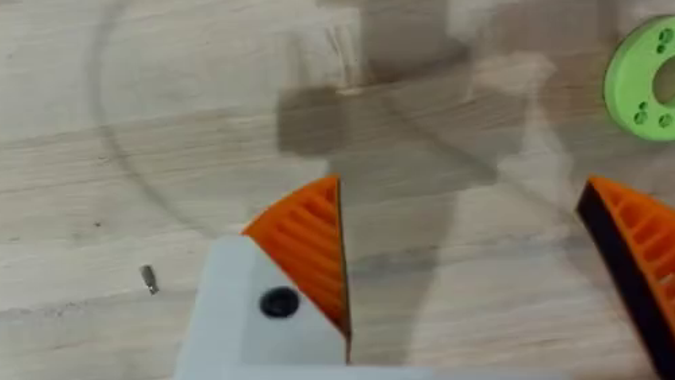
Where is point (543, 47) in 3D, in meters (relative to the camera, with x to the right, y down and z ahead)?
(0.152, -0.105, 0.362)

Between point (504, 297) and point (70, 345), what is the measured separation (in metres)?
0.374

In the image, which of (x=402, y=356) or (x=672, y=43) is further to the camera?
(x=402, y=356)

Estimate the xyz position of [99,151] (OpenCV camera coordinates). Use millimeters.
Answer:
(-178, -29, 368)

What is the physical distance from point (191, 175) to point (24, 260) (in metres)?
0.153

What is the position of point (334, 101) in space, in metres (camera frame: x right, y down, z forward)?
(-0.002, -0.066, 0.367)

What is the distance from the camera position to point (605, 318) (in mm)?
434

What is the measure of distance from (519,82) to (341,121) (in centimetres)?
13.7

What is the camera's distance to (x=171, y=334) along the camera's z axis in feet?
1.375

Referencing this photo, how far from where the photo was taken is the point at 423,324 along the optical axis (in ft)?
1.406

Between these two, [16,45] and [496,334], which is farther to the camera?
[496,334]

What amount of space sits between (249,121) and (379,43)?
111mm

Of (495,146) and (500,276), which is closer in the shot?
(495,146)

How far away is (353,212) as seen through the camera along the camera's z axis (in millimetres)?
393

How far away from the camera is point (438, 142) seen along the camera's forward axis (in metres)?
0.380

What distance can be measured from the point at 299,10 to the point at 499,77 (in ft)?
0.507

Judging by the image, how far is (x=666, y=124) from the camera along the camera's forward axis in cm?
35.8

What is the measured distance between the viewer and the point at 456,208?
397mm

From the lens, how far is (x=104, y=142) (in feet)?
1.203

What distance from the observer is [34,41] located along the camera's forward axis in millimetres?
345

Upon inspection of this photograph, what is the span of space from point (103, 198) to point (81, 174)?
0.077ft
